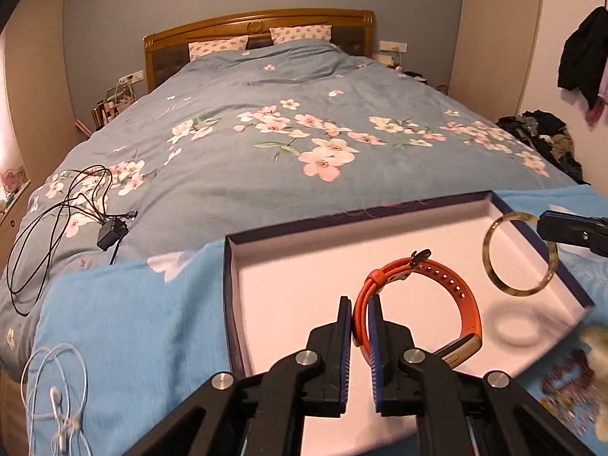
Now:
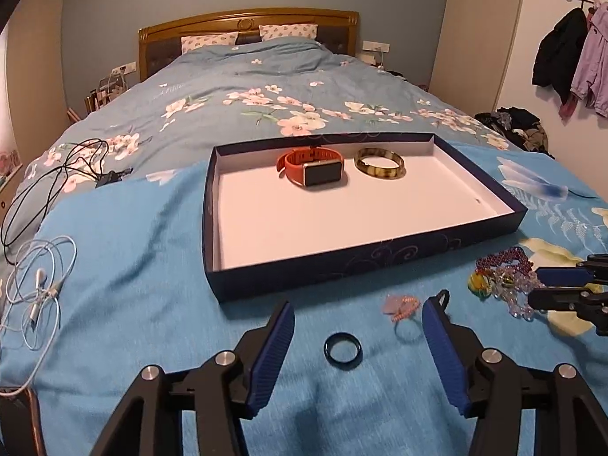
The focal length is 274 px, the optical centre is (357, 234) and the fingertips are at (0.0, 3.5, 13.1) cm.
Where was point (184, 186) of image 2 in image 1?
[196, 289]
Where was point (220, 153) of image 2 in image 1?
[235, 242]
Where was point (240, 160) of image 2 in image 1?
[261, 247]
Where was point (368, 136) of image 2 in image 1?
[419, 204]
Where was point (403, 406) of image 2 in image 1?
out of view
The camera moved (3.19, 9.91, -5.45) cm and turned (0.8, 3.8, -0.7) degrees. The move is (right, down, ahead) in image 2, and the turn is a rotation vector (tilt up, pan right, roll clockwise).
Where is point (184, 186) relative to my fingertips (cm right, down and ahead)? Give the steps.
In image 1: (196, 289)
Lens distortion: too large to triangulate
Estimated depth ≈ 24.4 cm
Right of the camera ≈ -18.3 cm
Down from the camera ≈ -5.0 cm
From the fingertips = (right, down, depth) - fingertips = (-18.3, -5.0, 24.4) - (0.0, 3.5, 13.1) = (-18.3, -8.5, 11.3) cm
If I closed now, would that point be between the fingertips? no
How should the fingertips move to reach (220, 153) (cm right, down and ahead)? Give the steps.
In image 1: (235, 242)
Lens distortion: too large to triangulate
Estimated depth ≈ 27.1 cm
Right of the camera ≈ -15.4 cm
Down from the camera ≈ -9.1 cm
From the fingertips = (right, down, depth) - fingertips = (-15.4, -9.1, 27.1) - (0.0, 3.5, 13.1) = (-15.4, -12.6, 14.0) cm
If I closed now, would that point be between the fingertips? no
